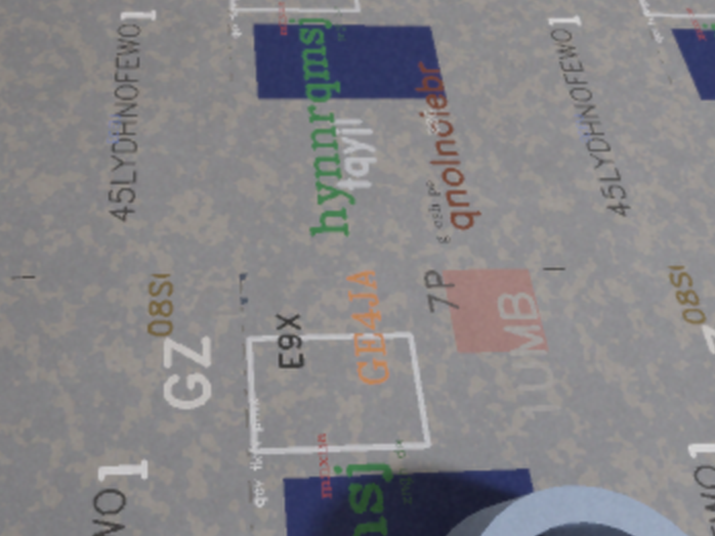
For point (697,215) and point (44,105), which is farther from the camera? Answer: Point (697,215)
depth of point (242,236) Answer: 33.7 cm
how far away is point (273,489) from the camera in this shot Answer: 28.6 cm
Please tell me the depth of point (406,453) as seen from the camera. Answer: 30.6 cm
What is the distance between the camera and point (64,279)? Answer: 30.7 cm
